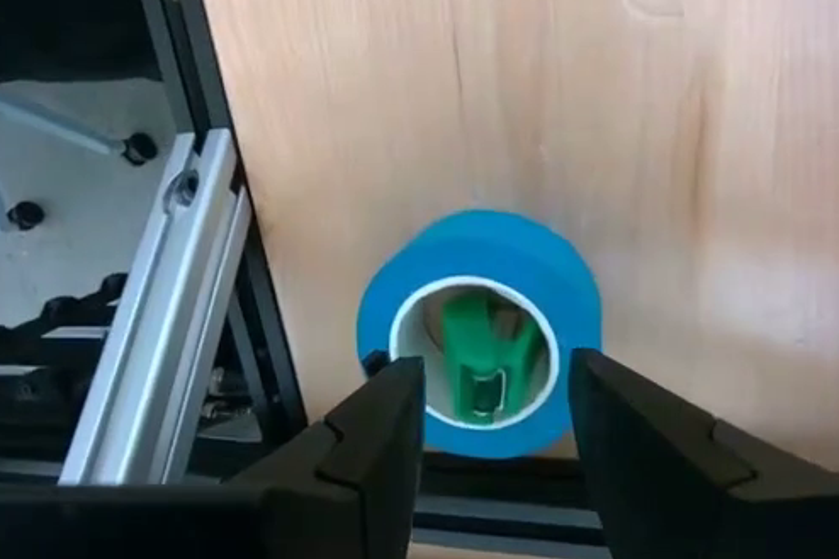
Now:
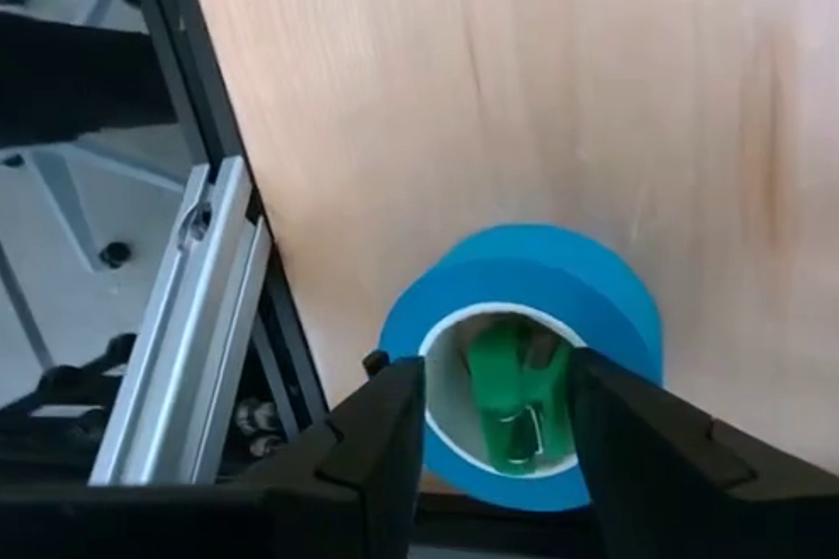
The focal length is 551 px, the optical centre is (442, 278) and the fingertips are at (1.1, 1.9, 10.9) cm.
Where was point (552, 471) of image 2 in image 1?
[507, 415]
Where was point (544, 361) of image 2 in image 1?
[510, 330]
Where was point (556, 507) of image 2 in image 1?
[511, 454]
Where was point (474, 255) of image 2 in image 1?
[448, 236]
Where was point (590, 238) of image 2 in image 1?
[544, 226]
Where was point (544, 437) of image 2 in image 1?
[507, 394]
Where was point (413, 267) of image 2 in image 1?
[391, 241]
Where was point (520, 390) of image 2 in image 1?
[496, 357]
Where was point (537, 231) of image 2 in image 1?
[501, 218]
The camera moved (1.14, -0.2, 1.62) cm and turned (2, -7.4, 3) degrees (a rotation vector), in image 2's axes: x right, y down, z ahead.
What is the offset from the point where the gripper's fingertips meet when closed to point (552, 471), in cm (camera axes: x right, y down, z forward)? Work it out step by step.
In image 1: (507, 415)
Lens distortion: small
Corrected for the turn = (507, 415) rotated by (-2, 7.4, -3) degrees = (590, 434)
Disparity in x = 590 - 552 = 38 px
Pixels from centre = 590 - 442 = 148 px
Depth = (focal length * move right - pixels from centre * move ahead) / disparity = (551 * 1.14 - 148 * 1.62) / 38 = (628.14 - 239.76) / 38 = 388.38 / 38 = 10.2 cm
Right of the camera = (x - centre x) * depth / focal length = (552 - 442) * 10.2 / 551 = 2.0 cm
Down from the camera = (y - centre y) * depth / focal length = (471 - 278) * 10.2 / 551 = 3.6 cm
Offset = (right, down, depth) - fingertips = (2.0, 3.6, 10.2) - (1.1, 1.9, 10.9) = (0.9, 1.7, -0.7) cm
If I closed now, would that point be between the fingertips? maybe
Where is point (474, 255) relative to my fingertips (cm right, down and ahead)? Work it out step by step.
In image 1: (448, 236)
Lens distortion: small
Corrected for the turn = (448, 236) rotated by (-2, 7.4, -3) degrees = (518, 253)
Disparity in x = 518 - 474 = 44 px
Pixels from centre = 518 - 442 = 76 px
Depth = (focal length * move right - pixels from centre * move ahead) / disparity = (551 * 1.14 - 76 * 1.62) / 44 = (628.14 - 123.12) / 44 = 505.02 / 44 = 11.5 cm
Right of the camera = (x - centre x) * depth / focal length = (474 - 442) * 11.5 / 551 = 0.7 cm
Down from the camera = (y - centre y) * depth / focal length = (255 - 278) * 11.5 / 551 = -0.5 cm
Offset = (right, down, depth) - fingertips = (0.7, -0.5, 11.5) - (1.1, 1.9, 10.9) = (-0.4, -2.4, 0.6) cm
If I closed now, would that point be between the fingertips? no
